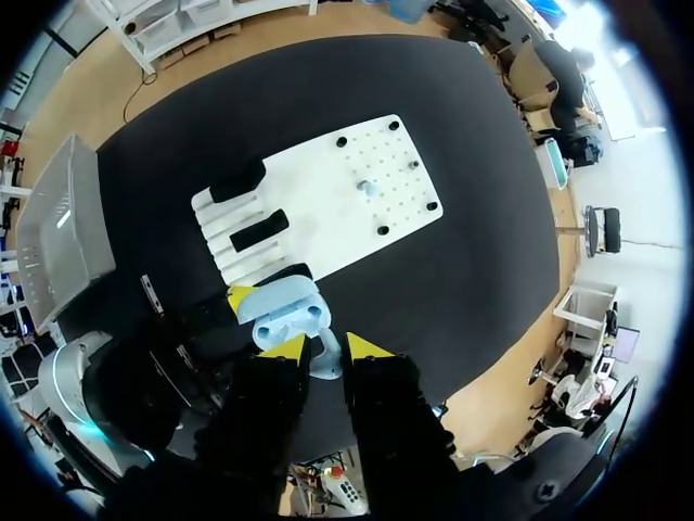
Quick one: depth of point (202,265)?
253 mm

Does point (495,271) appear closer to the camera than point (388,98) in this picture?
No

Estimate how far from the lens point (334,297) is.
283 mm

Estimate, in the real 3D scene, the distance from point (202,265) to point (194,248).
24 mm

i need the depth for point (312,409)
291 mm

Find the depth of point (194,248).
250 mm

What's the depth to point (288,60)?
248 mm

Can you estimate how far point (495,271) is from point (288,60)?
480 mm

